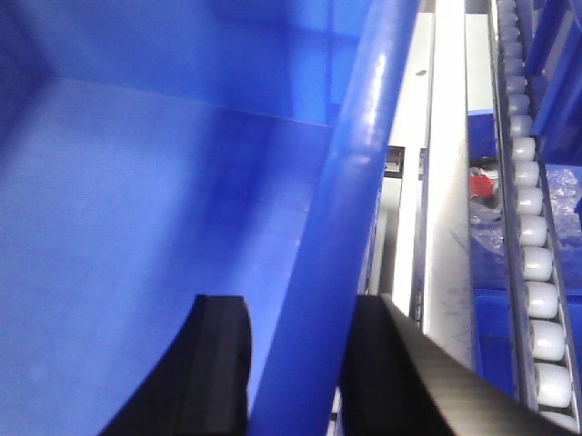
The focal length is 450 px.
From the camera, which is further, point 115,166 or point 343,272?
point 115,166

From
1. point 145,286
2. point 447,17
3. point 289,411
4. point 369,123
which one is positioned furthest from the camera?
point 447,17

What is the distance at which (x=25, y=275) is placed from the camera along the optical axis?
0.934ft

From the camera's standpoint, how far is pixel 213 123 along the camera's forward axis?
1.060 ft

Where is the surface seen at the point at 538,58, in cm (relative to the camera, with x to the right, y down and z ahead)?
(27.9, -16.5, 51.4)

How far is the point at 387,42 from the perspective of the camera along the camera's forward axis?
147 millimetres

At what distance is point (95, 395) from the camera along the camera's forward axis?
0.25 meters

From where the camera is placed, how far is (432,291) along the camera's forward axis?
35.7cm

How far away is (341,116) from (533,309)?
318mm

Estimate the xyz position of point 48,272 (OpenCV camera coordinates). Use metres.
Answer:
(-0.149, 0.042, 0.284)

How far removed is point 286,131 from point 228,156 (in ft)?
0.15

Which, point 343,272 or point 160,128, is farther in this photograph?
point 160,128

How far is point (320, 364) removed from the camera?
0.09 metres

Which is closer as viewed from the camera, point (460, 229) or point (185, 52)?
point (185, 52)

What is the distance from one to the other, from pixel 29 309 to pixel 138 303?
0.217 feet

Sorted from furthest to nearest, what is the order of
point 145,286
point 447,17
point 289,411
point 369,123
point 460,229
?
1. point 447,17
2. point 460,229
3. point 145,286
4. point 369,123
5. point 289,411

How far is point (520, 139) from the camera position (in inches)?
19.76

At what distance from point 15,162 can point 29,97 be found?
0.178 feet

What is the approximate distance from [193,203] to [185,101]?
82 millimetres

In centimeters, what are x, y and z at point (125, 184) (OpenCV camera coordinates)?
(-11.0, -1.3, 30.5)

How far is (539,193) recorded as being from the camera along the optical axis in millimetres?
450

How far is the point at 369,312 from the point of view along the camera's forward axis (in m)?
0.10

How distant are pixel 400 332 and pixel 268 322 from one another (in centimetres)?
18.5
